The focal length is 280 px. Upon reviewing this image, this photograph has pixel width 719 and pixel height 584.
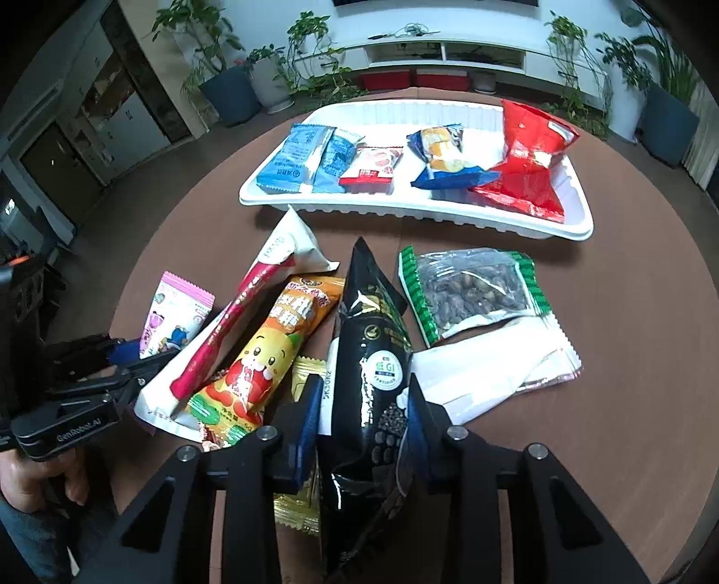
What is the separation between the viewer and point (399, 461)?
0.295ft

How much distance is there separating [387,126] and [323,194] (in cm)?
18.0

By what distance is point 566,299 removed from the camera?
144mm

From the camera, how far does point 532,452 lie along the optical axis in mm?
61

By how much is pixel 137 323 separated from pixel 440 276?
0.29 metres

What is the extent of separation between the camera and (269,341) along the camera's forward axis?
0.431 ft

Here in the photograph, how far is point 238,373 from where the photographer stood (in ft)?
0.40

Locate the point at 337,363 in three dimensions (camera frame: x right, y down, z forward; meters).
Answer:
(-0.009, 0.020, 0.102)

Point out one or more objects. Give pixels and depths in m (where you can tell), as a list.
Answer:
- long white-and-red bag (229, 322): 0.138 m
- round brown table (629, 360)
- gold wrapper (305, 373)
- orange cartoon bag (265, 360): 0.127 m
- black snack bag (373, 360): 0.100 m
- white tray (418, 208): 0.167 m

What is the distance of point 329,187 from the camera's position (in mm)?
217

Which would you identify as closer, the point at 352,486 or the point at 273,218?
the point at 352,486

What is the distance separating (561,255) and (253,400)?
217 millimetres

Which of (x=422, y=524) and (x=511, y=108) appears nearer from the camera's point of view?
(x=422, y=524)

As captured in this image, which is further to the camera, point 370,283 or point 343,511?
point 370,283

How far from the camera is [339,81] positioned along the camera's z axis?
57.31 inches

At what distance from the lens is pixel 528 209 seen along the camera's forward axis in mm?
170

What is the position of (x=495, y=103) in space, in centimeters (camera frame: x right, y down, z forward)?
(19.7, -30.6, 28.3)

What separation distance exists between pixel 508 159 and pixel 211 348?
0.24 m
